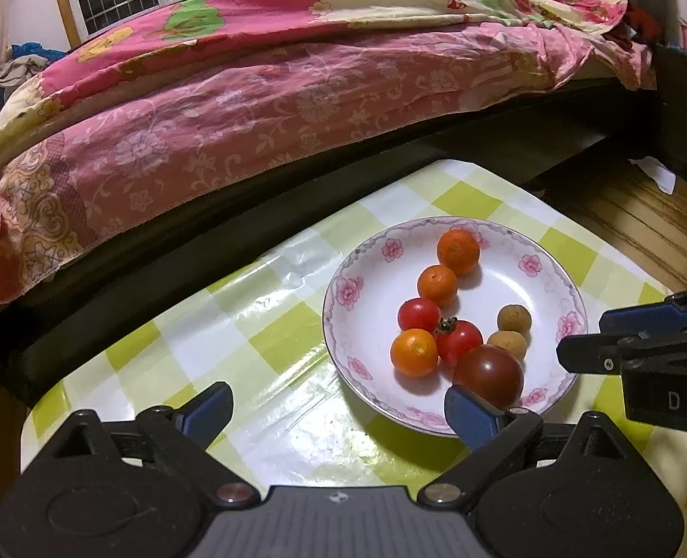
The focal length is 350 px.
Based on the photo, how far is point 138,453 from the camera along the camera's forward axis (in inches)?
3.07

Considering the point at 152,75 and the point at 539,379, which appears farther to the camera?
the point at 152,75

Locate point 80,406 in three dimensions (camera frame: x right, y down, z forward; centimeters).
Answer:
(-23.0, 10.6, 23.0)

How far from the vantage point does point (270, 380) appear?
0.244 m

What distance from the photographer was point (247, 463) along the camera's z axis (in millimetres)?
200

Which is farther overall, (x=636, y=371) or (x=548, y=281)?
(x=548, y=281)

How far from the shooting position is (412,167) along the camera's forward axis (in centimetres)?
39.0

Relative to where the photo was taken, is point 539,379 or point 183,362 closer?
point 539,379

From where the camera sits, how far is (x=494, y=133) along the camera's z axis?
436 millimetres

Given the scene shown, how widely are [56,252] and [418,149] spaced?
386 mm

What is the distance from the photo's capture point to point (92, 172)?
23.2 centimetres

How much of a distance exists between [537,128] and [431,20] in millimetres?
269

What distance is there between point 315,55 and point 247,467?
36.3 centimetres

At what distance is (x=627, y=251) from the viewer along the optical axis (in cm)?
64.2

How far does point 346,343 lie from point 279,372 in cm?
5.8

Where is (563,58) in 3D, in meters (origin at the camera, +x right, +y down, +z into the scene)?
(0.388, -0.402, 0.445)

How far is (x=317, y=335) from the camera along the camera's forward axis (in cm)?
26.8
